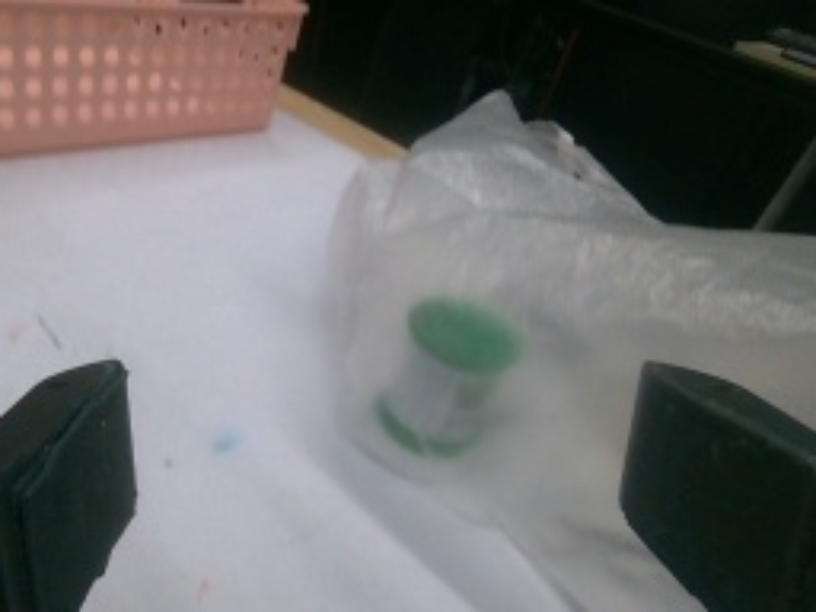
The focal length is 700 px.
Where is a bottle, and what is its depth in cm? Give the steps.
Location: (447, 380)
Edges: (420, 451), (472, 307)
Size in the image = sqrt((472 - 420)^2 + (451 - 307)^2) = 153 px
Real size: about 5.3 cm
Distance = focal length * real size / size in the image = 700 * 5.3 / 153 = 24.2 cm
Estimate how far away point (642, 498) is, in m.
0.10
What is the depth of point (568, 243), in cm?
21.2
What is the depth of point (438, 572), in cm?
22.0
